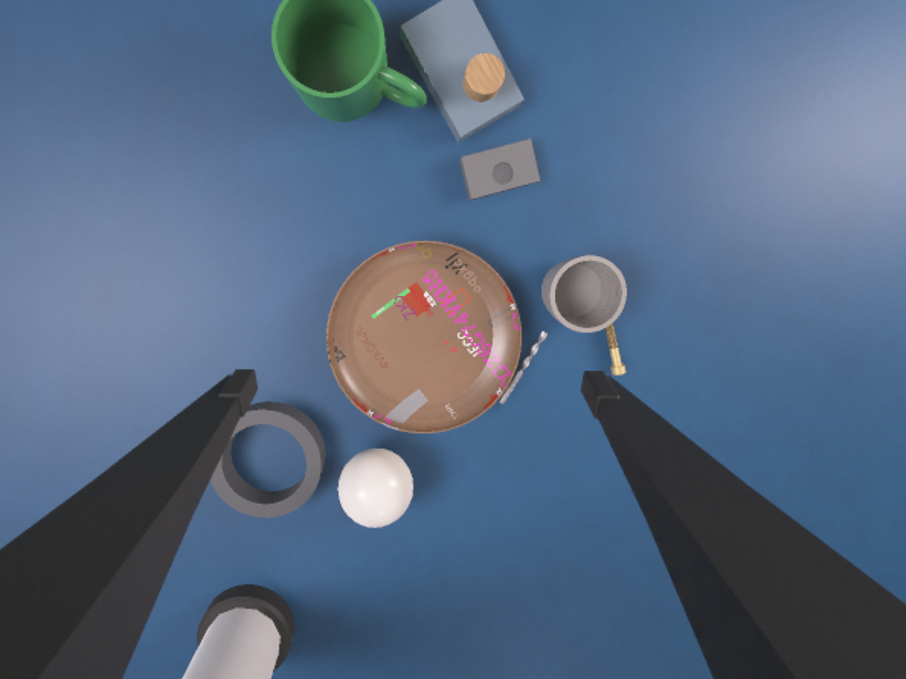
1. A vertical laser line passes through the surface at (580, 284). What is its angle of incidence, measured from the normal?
0°.
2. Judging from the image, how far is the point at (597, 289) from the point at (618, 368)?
76 millimetres.
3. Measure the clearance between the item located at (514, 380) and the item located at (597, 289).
17 millimetres.
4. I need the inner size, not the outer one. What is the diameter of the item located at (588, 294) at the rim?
56 millimetres.
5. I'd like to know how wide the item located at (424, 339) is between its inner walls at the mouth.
170 millimetres.
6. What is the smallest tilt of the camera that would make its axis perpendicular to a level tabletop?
12°.
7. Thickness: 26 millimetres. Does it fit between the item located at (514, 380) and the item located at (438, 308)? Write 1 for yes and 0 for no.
0
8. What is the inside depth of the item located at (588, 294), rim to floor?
39 millimetres.
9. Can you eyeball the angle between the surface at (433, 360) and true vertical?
90°.
